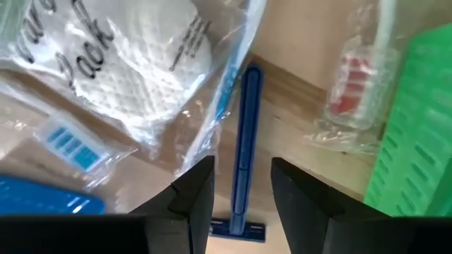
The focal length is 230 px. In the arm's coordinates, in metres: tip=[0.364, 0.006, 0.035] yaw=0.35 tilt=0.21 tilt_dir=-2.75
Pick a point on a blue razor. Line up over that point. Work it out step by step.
Blue razor: at (244, 142)
Going straight down, the gripper lands at: (253, 150)
Offset right in the picture ≈ -0.006 m
Offset up in the picture ≈ 0.005 m
Picture right, in the arm's axes = (cos(yaw), sin(yaw)) = (cos(0.35), sin(0.35)) = (0.939, 0.343)
Picture up, in the arm's axes = (-sin(yaw), cos(yaw)) = (-0.343, 0.939)
Move = offset right * picture right + offset up * picture up = -0.006 * (0.939, 0.343) + 0.005 * (-0.343, 0.939) = (-0.007, 0.003) m
Goal = tip + move = (0.364, 0.006) + (-0.007, 0.003) = (0.357, 0.009) m
Distance to move = sqrt((-0.007)^2 + 0.003^2) = 0.008 m
Lined up before the move (within 0.02 m)? 0.008 < 0.02, so yes
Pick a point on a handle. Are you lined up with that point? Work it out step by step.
Handle: at (247, 113)
Going straight down, the gripper lands at: (253, 150)
Offset right in the picture ≈ -0.004 m
Offset up in the picture ≈ 0.022 m
Picture right, in the arm's axes = (cos(yaw), sin(yaw)) = (cos(0.35), sin(0.35)) = (0.939, 0.343)
Picture up, in the arm's axes = (-sin(yaw), cos(yaw)) = (-0.343, 0.939)
Move = offset right * picture right + offset up * picture up = -0.004 * (0.939, 0.343) + 0.022 * (-0.343, 0.939) = (-0.011, 0.019) m
Goal = tip + move = (0.364, 0.006) + (-0.011, 0.019) = (0.353, 0.025) m
Distance to move = sqrt((-0.011)^2 + 0.019^2) = 0.022 m
Lined up (within 0.02 m)? 0.022 >= 0.02, so no
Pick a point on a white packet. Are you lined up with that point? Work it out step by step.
White packet: at (142, 64)
Going straight down, the gripper lands at: (253, 150)
Offset right in the picture ≈ -0.043 m
Offset up in the picture ≈ 0.049 m
Picture right, in the arm's axes = (cos(yaw), sin(yaw)) = (cos(0.35), sin(0.35)) = (0.939, 0.343)
Picture up, in the arm's axes = (-sin(yaw), cos(yaw)) = (-0.343, 0.939)
Move = offset right * picture right + offset up * picture up = -0.043 * (0.939, 0.343) + 0.049 * (-0.343, 0.939) = (-0.057, 0.031) m
Goal = tip + move = (0.364, 0.006) + (-0.057, 0.031) = (0.307, 0.037) m
Distance to move = sqrt((-0.057)^2 + 0.031^2) = 0.065 m
Lined up (within 0.02 m)? 0.065 >= 0.02, so no
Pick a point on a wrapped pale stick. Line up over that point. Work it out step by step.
Wrapped pale stick: at (349, 99)
Going straight down, the gripper lands at: (253, 150)
Offset right in the picture ≈ 0.047 m
Offset up in the picture ≈ 0.030 m
Picture right, in the arm's axes = (cos(yaw), sin(yaw)) = (cos(0.35), sin(0.35)) = (0.939, 0.343)
Picture up, in the arm's axes = (-sin(yaw), cos(yaw)) = (-0.343, 0.939)
Move = offset right * picture right + offset up * picture up = 0.047 * (0.939, 0.343) + 0.030 * (-0.343, 0.939) = (0.034, 0.044) m
Goal = tip + move = (0.364, 0.006) + (0.034, 0.044) = (0.398, 0.050) m
Distance to move = sqrt(0.034^2 + 0.044^2) = 0.056 m
Lined up before the move (within 0.02 m)? 0.056 >= 0.02, so no
